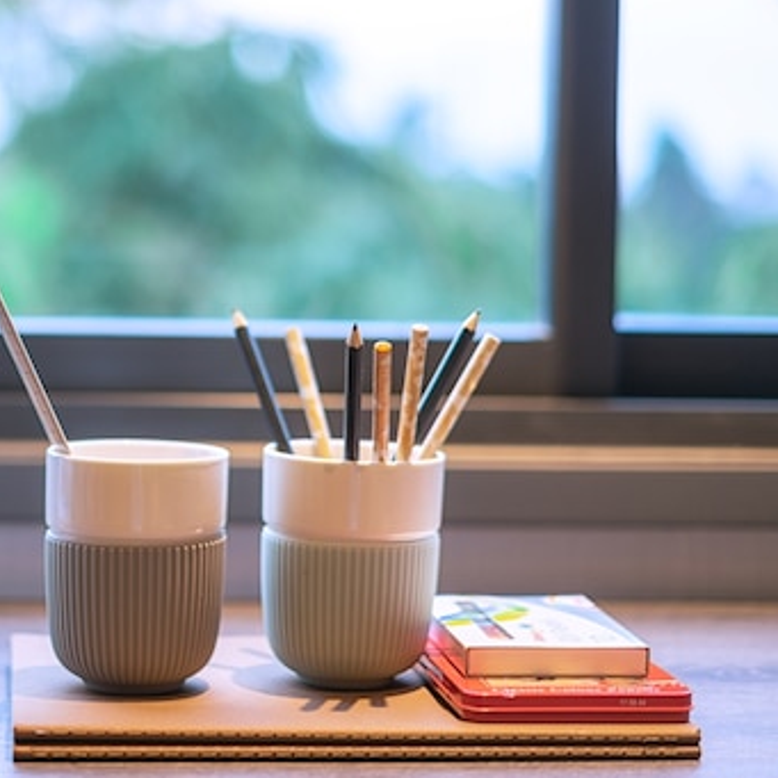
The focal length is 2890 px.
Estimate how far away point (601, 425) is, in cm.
158.9
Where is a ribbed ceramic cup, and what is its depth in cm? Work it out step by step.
Pixel: (347, 564)
Edges: (338, 446), (345, 687)
Size in the image = sqrt((345 - 338)^2 + (687 - 446)^2) = 241 px
Physical size: about 10.7 cm
Depth = focal length * physical size / size in the image = 2890 * 10.7 / 241 = 128.3 cm
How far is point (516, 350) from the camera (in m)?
1.631
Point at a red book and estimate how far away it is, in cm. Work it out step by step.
Pixel: (557, 694)
Edges: (430, 685), (690, 703)
Size in the image = sqrt((690 - 430)^2 + (703 - 685)^2) = 261 px
Physical size: about 11.2 cm
Depth = focal length * physical size / size in the image = 2890 * 11.2 / 261 = 124.0 cm
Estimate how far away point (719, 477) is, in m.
1.547
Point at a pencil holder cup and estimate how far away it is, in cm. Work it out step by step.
Pixel: (135, 560)
Edges: (133, 694), (138, 439)
Size in the image = sqrt((138 - 133)^2 + (694 - 439)^2) = 255 px
Physical size: about 11.2 cm
Depth = focal length * physical size / size in the image = 2890 * 11.2 / 255 = 126.9 cm
